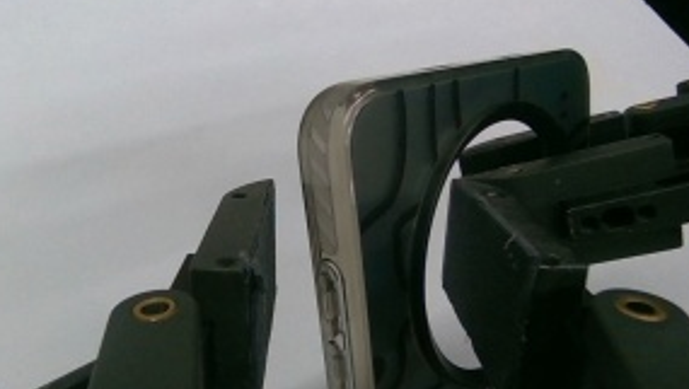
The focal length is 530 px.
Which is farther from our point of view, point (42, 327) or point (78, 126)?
point (78, 126)

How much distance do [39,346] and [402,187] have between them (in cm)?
15.5

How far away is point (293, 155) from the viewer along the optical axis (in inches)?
10.37

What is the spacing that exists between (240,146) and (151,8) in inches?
3.93

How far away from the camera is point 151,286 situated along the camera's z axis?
206 mm

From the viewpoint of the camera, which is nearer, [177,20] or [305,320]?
[305,320]

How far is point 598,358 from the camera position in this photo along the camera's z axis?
0.071 meters

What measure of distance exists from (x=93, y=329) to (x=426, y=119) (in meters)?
0.154

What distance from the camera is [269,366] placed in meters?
0.205

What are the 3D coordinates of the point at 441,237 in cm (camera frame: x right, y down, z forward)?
(4.8, 2.2, 26.8)

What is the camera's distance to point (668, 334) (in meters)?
0.069

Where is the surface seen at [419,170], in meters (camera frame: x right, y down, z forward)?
(0.015, -0.005, 0.106)

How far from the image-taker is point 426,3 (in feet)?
1.199

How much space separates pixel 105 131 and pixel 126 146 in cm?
1.2

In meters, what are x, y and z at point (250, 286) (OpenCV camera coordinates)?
(-0.014, 0.014, 0.078)

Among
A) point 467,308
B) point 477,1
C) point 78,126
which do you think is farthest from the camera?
point 477,1

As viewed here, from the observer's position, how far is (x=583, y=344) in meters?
0.075

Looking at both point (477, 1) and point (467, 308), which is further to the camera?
point (477, 1)

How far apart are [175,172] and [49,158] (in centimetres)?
5.4

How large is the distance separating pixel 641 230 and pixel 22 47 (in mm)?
267

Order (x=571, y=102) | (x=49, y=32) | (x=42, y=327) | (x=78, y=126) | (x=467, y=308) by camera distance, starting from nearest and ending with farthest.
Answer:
(x=467, y=308), (x=571, y=102), (x=42, y=327), (x=78, y=126), (x=49, y=32)

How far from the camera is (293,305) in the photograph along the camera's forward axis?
0.222 m

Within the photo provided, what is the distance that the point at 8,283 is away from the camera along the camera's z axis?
189 mm
